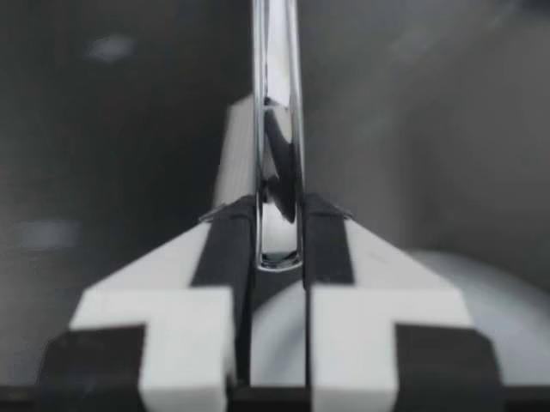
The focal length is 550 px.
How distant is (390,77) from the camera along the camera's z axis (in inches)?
20.17

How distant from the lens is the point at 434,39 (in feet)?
1.88

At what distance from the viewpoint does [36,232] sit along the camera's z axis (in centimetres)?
32.5

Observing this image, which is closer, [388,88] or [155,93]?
[155,93]

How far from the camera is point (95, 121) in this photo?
0.38 meters

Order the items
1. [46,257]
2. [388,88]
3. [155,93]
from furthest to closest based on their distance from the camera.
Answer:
[388,88] → [155,93] → [46,257]

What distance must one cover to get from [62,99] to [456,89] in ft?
1.19

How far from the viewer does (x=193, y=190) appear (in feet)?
1.23

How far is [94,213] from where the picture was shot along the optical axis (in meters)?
0.34

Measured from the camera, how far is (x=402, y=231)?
40.9 cm

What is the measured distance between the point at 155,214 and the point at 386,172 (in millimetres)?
190

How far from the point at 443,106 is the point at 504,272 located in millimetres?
174

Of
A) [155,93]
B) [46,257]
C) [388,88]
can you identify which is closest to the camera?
[46,257]

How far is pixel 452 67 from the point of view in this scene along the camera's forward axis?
21.84 inches

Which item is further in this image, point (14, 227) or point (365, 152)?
point (365, 152)

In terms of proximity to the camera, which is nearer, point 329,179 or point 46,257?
point 46,257

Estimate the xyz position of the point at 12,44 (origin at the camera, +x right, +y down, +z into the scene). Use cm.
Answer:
(-18.6, -12.2, 39.1)

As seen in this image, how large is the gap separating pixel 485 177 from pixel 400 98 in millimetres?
103

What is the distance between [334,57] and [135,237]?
0.27 metres

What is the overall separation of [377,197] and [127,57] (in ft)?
0.72

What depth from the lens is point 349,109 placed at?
1.536ft

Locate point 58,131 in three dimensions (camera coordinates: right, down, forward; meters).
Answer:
(-0.143, -0.055, 0.367)

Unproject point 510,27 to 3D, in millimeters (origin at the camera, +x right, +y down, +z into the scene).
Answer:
(276, -218, 634)
